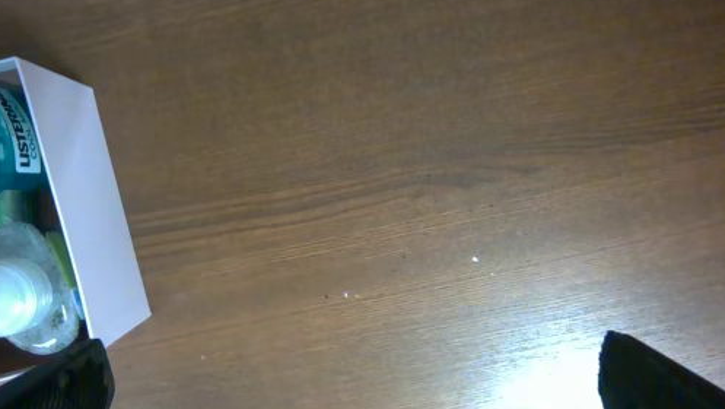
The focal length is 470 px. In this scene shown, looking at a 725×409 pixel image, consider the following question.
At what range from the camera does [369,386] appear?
1.287 ft

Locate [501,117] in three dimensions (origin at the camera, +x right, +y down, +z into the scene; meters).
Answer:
(0.112, -0.071, 0.390)

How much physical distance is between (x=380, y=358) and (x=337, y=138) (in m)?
0.183

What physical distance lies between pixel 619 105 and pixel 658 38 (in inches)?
2.54

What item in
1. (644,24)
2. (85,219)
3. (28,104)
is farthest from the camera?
(644,24)

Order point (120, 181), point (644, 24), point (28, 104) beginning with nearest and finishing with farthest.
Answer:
point (28, 104) → point (120, 181) → point (644, 24)

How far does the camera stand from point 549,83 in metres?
0.392

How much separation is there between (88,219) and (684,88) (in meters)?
0.473

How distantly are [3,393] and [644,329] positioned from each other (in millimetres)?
450

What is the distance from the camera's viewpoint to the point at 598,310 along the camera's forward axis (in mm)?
403

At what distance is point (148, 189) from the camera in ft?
1.223

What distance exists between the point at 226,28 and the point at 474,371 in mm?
345

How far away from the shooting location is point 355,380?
39.1 centimetres

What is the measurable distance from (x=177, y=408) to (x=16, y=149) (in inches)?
9.25

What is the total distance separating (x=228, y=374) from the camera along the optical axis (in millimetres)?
384

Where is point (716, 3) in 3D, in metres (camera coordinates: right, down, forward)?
(0.292, -0.166, 0.399)

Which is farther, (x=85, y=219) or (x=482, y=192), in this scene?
(x=482, y=192)

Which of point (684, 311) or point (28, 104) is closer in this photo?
point (28, 104)

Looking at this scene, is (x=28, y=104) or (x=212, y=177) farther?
(x=212, y=177)

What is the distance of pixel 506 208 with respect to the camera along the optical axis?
0.394 metres

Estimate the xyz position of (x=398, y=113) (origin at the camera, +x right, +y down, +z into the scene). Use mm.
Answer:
(29, -74, 384)

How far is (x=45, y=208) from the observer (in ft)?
1.185

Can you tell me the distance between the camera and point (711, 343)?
41.0cm
